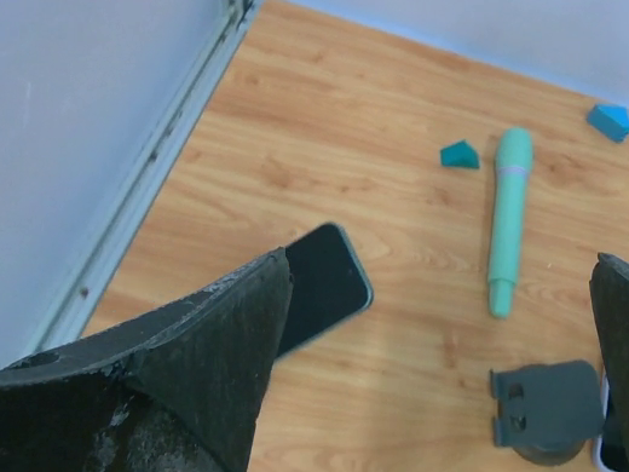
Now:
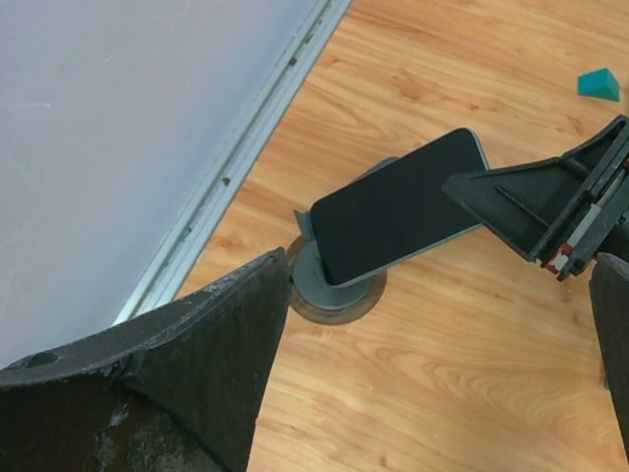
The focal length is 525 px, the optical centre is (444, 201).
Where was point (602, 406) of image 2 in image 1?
[499, 464]
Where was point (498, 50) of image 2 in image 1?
[363, 130]
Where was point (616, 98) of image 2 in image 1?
[476, 166]
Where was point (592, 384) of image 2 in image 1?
[485, 444]
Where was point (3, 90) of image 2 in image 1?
out of view
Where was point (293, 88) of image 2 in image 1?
[155, 186]
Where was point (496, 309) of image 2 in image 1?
[384, 386]
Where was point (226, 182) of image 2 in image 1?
[84, 293]
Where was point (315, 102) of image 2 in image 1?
[179, 199]
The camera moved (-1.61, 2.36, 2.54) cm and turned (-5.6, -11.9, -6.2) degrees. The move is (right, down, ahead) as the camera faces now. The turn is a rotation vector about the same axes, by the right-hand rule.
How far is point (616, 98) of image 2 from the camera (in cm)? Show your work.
Same point in image 1: (476, 166)
Lens distortion: small
Corrected for the turn = (476, 166) rotated by (5.6, 11.9, 6.2) degrees = (596, 122)
Disparity in y = 122 − 98 = 24 px
Pixels from centre = 122 − 201 = -79 px
Depth = (focal length × move down − pixels from centre × move ahead) / disparity = (525 × 2.36 − (-79) × 2.54) / 24 = (1239 − (-200.66)) / 24 = 1439.66 / 24 = 60.0 cm
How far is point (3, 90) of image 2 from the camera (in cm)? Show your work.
Same point in image 1: out of view, so can't triangulate
Estimated depth ≈ 29.0 cm
